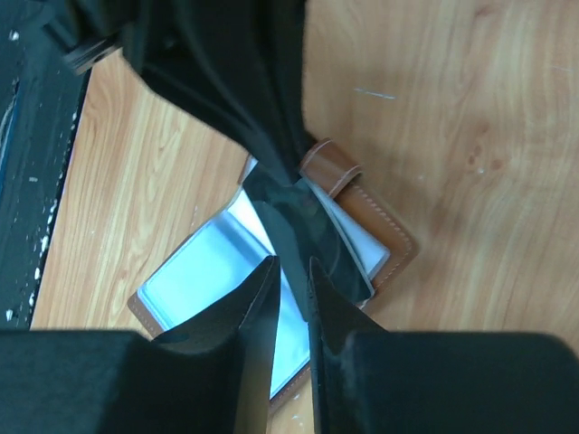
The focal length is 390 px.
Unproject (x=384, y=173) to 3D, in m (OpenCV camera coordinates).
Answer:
(0.051, -0.023, 0.204)

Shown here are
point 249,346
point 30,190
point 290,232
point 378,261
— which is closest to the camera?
point 249,346

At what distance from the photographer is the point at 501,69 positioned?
0.185 meters

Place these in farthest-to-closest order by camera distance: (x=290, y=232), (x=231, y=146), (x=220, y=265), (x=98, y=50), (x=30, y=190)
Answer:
(x=30, y=190)
(x=231, y=146)
(x=220, y=265)
(x=290, y=232)
(x=98, y=50)

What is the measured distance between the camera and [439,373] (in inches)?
1.21

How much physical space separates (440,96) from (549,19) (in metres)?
0.060

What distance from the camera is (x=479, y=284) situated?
0.599 ft

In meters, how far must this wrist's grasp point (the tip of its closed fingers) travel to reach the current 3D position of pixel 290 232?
0.049

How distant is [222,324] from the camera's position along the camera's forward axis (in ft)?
0.273

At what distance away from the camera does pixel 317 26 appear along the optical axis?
0.735ft

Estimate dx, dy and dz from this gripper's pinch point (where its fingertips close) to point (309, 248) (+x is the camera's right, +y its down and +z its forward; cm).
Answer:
(0.9, -0.4, 3.9)

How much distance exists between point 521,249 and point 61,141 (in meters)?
0.312

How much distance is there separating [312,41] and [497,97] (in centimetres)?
10.6

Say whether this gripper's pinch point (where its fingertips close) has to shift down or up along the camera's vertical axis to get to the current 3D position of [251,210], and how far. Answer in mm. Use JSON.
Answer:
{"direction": "up", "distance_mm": 22}

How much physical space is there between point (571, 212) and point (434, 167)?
64mm

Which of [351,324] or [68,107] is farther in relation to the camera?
[68,107]

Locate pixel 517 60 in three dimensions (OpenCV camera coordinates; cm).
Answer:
(11.1, -7.6, 18.2)

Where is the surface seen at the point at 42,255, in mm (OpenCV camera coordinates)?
(-184, 29, 298)

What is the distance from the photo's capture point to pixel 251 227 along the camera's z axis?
8.63 inches

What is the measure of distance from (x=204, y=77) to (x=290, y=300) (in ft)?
0.390

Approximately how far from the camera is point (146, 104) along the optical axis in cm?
26.8

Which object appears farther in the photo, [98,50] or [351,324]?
[98,50]

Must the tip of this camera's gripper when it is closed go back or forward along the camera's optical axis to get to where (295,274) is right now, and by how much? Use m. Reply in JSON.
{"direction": "forward", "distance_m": 0.052}

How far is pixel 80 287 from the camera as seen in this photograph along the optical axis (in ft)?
0.917

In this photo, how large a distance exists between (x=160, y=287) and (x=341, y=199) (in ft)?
0.392

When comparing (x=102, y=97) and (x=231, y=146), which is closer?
(x=231, y=146)

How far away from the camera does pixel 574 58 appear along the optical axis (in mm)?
173
